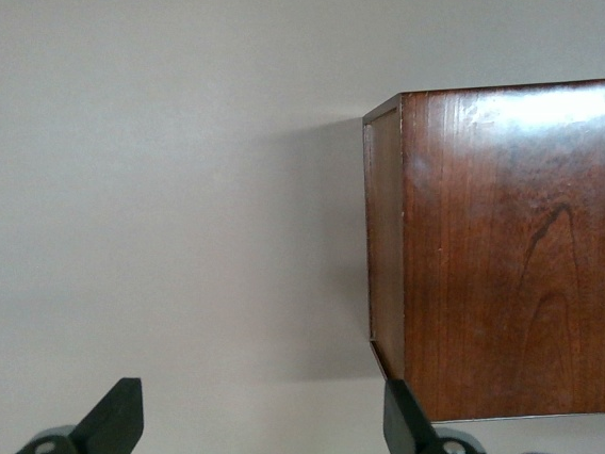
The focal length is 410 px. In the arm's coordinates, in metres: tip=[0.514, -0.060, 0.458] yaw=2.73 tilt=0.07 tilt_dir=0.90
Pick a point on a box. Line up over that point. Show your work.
Box: pixel (509, 253)
Spot straight below the gripper: (287, 239)
Gap right in the image ≈ 0.225 m
Gap up in the image ≈ 0.012 m (as if seen from straight overhead; perspective puts the point's pixel below the landing spot)
Image right, in the arm's axes = (cos(yaw), sin(yaw)) = (cos(2.73), sin(2.73)) = (-0.916, 0.400)
Image up, in the arm's axes = (-sin(yaw), cos(yaw)) = (-0.400, -0.916)
Move = gap right × image right + gap up × image up = 0.225 × (-0.916, 0.400) + 0.012 × (-0.400, -0.916) = (-0.211, 0.079) m
New position = tip + move = (0.514, -0.060) + (-0.211, 0.079) = (0.303, 0.019) m
Length of the move = √((-0.211)² + 0.079²) = 0.225 m
Lined up before the move (within 0.02 m)? 0.225 ≥ 0.02, so no
